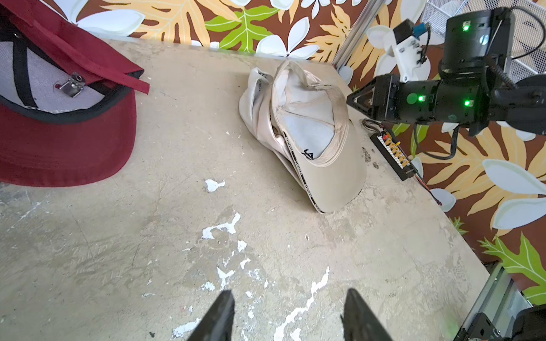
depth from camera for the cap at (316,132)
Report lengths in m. 0.492
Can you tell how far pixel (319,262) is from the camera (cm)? 37.8
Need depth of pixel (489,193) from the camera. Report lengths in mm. 565
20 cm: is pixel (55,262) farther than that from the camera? yep
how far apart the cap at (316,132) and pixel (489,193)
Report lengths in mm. 479
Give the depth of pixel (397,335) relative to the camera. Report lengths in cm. 36.0
